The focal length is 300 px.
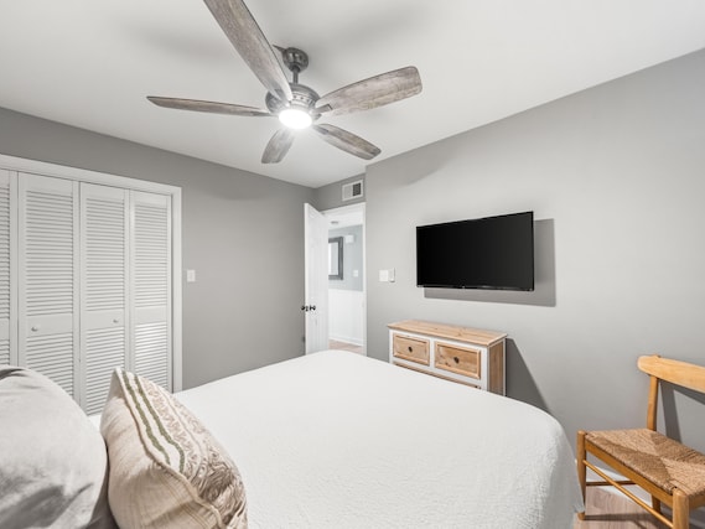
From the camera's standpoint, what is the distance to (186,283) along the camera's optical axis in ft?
10.3

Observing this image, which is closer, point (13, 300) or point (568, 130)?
point (568, 130)

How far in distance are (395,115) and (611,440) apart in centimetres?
238

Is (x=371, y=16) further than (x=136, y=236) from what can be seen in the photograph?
No

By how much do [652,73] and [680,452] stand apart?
2019 mm

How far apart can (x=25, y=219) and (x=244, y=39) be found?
7.95ft

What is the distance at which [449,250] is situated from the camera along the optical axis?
249 centimetres

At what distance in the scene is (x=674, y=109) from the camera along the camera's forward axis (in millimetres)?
1561

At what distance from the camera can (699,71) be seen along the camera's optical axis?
4.89ft

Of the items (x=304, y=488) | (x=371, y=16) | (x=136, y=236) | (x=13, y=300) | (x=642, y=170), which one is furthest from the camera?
(x=136, y=236)

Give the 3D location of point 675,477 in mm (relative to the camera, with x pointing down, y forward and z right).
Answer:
(923, 1228, 1404)

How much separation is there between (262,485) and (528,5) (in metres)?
2.11

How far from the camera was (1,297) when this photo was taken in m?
2.30

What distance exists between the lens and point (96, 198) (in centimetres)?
265

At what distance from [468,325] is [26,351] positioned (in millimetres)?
3391

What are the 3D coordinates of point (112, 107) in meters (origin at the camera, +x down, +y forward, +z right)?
(-1.12, 2.23, -1.70)

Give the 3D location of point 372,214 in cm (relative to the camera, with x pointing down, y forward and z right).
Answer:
(-53, 321, 22)

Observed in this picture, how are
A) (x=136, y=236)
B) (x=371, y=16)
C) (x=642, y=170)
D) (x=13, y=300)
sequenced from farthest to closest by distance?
(x=136, y=236), (x=13, y=300), (x=642, y=170), (x=371, y=16)

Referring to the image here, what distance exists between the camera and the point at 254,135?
2.62m

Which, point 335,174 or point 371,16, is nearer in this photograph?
point 371,16

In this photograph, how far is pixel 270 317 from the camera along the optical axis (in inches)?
146

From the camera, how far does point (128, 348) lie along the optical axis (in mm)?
2802

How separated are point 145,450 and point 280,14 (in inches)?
66.5
